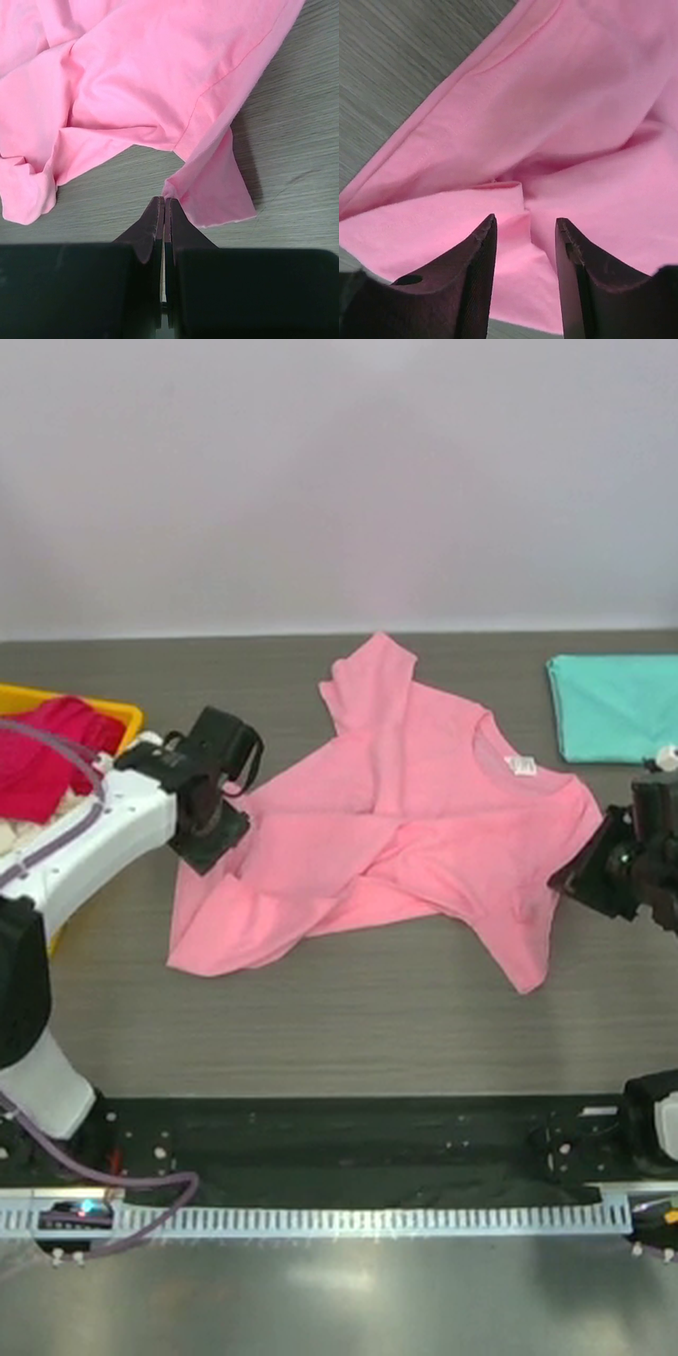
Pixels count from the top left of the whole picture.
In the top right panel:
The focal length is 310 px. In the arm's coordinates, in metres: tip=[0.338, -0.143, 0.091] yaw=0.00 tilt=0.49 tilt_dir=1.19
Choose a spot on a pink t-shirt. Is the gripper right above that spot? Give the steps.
Pink t-shirt: at (596, 156)
Spot straight below the gripper: (513, 186)
Error right in the picture ≈ 0.057 m
Error up in the picture ≈ 0.013 m
Picture right, in the arm's axes = (cos(yaw), sin(yaw)) = (cos(0.00), sin(0.00)) = (1.000, 0.000)
Picture up, in the arm's axes = (-sin(yaw), cos(yaw)) = (0.000, 1.000)
Move = error right * picture right + error up * picture up = 0.057 * (1.000, 0.000) + 0.013 * (0.000, 1.000) = (0.057, 0.013) m
Goal = tip + move = (0.338, -0.143) + (0.057, 0.013) = (0.395, -0.130) m
Distance to move = sqrt(0.057^2 + 0.013^2) = 0.058 m
Lined up (within 0.02 m)? 0.058 >= 0.02, so no
